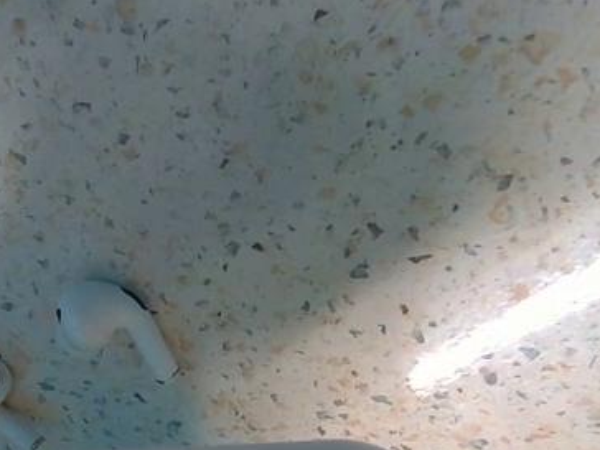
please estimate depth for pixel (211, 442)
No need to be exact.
164 mm
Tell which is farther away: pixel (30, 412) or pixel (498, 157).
pixel (30, 412)
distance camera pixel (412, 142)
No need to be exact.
117 mm
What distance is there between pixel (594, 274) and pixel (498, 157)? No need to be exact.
28 mm
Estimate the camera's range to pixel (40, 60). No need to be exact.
126 mm
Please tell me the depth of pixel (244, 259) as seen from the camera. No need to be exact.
136 mm
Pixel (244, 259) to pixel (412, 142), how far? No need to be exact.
42 mm
